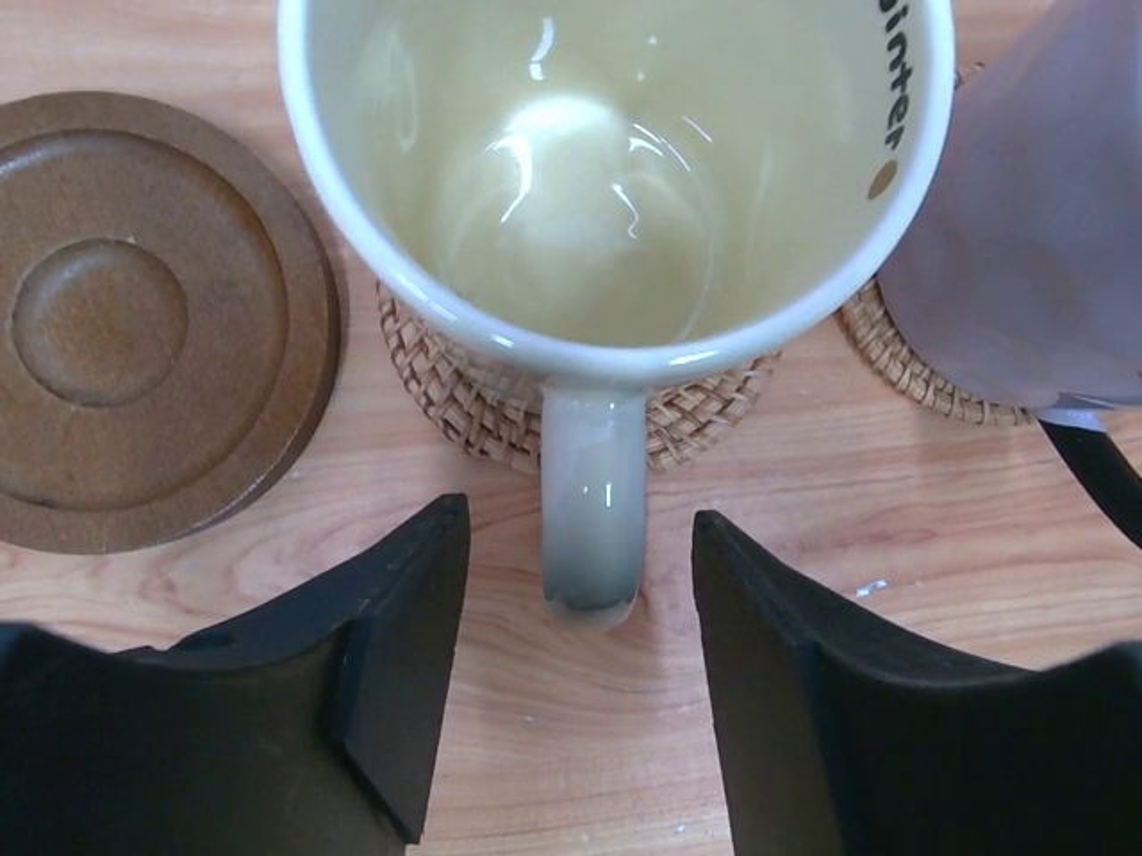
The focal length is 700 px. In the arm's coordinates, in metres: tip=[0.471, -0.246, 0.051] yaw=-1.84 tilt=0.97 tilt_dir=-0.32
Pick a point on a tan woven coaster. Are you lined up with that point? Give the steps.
Tan woven coaster: at (446, 384)
Where the gripper would land if lowered straight down: (578, 520)
Error right in the picture ≈ -0.032 m
Error up in the picture ≈ 0.033 m
Picture right, in the arm's axes = (cos(yaw), sin(yaw)) = (cos(-1.84), sin(-1.84)) = (-0.266, -0.964)
Picture up, in the arm's axes = (-sin(yaw), cos(yaw)) = (0.964, -0.266)
Move = error right · picture right + error up · picture up = -0.032 · (-0.266, -0.964) + 0.033 · (0.964, -0.266) = (0.040, 0.022) m
New position = tip + move = (0.471, -0.246) + (0.040, 0.022) = (0.511, -0.224) m
Distance to move = √(0.040² + 0.022²) = 0.046 m
Lined up (within 0.02 m)? 0.046 ≥ 0.02, so no
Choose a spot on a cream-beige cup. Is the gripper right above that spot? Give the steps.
Cream-beige cup: at (616, 161)
Where the gripper would land if lowered straight down: (578, 520)
Error right in the picture ≈ 0.005 m
Error up in the picture ≈ 0.075 m
Picture right, in the arm's axes = (cos(yaw), sin(yaw)) = (cos(-1.84), sin(-1.84)) = (-0.266, -0.964)
Picture up, in the arm's axes = (-sin(yaw), cos(yaw)) = (0.964, -0.266)
Move = error right · picture right + error up · picture up = 0.005 · (-0.266, -0.964) + 0.075 · (0.964, -0.266) = (0.071, -0.025) m
New position = tip + move = (0.471, -0.246) + (0.071, -0.025) = (0.542, -0.271) m
Distance to move = √(0.071² + (-0.025)²) = 0.075 m
Lined up (within 0.02 m)? 0.075 ≥ 0.02, so no
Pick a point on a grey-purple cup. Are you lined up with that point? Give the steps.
Grey-purple cup: at (1053, 197)
Where the gripper would land if lowered straight down: (578, 520)
Error right in the picture ≈ 0.074 m
Error up in the picture ≈ 0.056 m
Picture right, in the arm's axes = (cos(yaw), sin(yaw)) = (cos(-1.84), sin(-1.84)) = (-0.266, -0.964)
Picture up, in the arm's axes = (-sin(yaw), cos(yaw)) = (0.964, -0.266)
Move = error right · picture right + error up · picture up = 0.074 · (-0.266, -0.964) + 0.056 · (0.964, -0.266) = (0.034, -0.086) m
New position = tip + move = (0.471, -0.246) + (0.034, -0.086) = (0.505, -0.332) m
Distance to move = √(0.034² + (-0.086)²) = 0.092 m
Lined up (within 0.02 m)? 0.092 ≥ 0.02, so no
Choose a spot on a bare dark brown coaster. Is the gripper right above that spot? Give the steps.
Bare dark brown coaster: at (152, 321)
Where the gripper would land if lowered straight down: (578, 520)
Error right in the picture ≈ -0.104 m
Error up in the picture ≈ 0.046 m
Picture right, in the arm's axes = (cos(yaw), sin(yaw)) = (cos(-1.84), sin(-1.84)) = (-0.266, -0.964)
Picture up, in the arm's axes = (-sin(yaw), cos(yaw)) = (0.964, -0.266)
Move = error right · picture right + error up · picture up = -0.104 · (-0.266, -0.964) + 0.046 · (0.964, -0.266) = (0.072, 0.088) m
New position = tip + move = (0.471, -0.246) + (0.072, 0.088) = (0.543, -0.158) m
Distance to move = √(0.072² + 0.088²) = 0.114 m
Lined up (within 0.02 m)? 0.114 ≥ 0.02, so no
